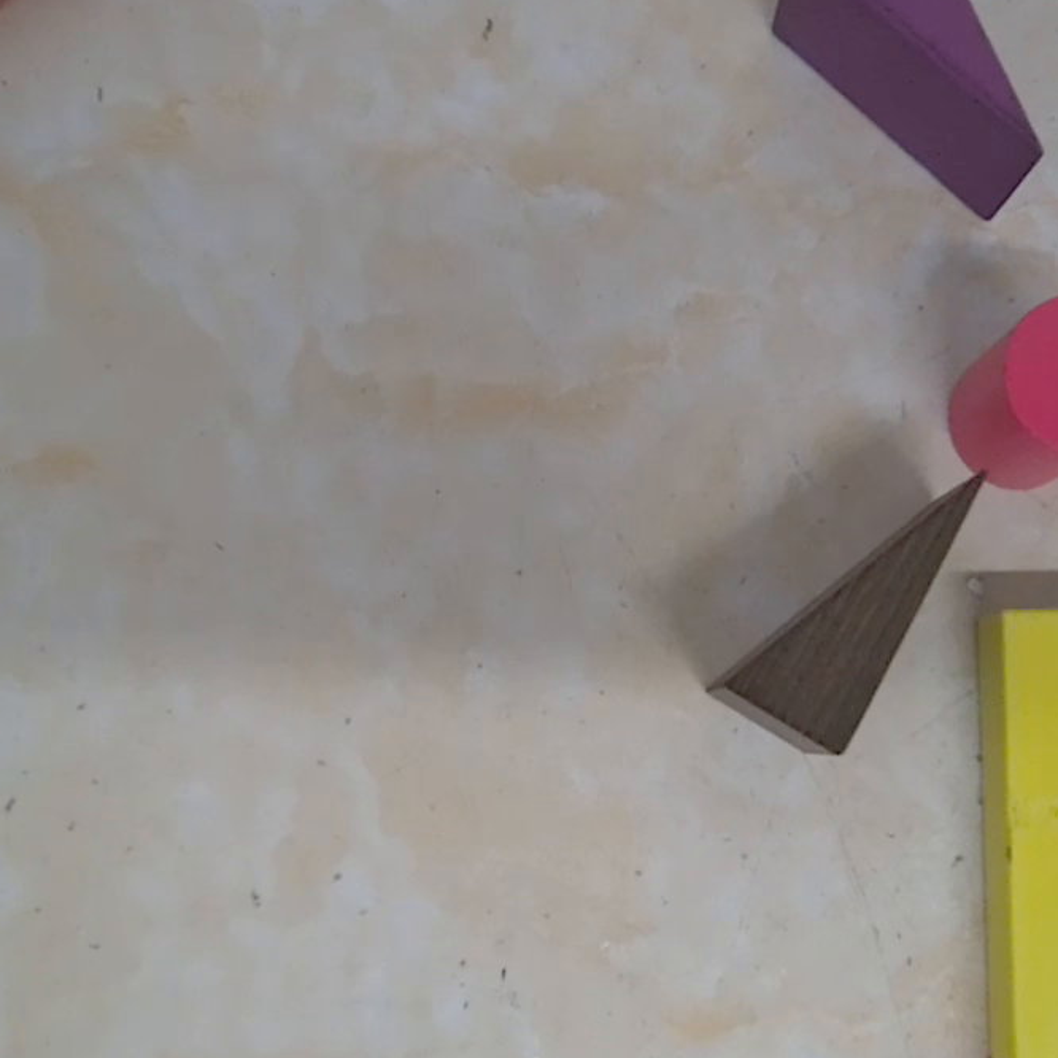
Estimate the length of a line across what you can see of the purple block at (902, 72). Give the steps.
Real size ≈ 3.0 cm
Edge pixels: (848, 101), (984, 31)
Size in the image = √((984 - 848)² + (101 - 31)²) = 153 px
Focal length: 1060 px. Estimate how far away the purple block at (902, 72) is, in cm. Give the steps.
Distance from the camera = focal length × real size / size in the image = 1060 × 3.0 / 153 = 20.8 cm
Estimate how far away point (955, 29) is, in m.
0.210
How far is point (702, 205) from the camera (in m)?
0.237
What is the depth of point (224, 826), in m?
0.227
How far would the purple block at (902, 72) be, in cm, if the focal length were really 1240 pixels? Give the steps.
Distance from the camera = focal length × real size / size in the image = 1240 × 3.0 / 153 = 24.3 cm
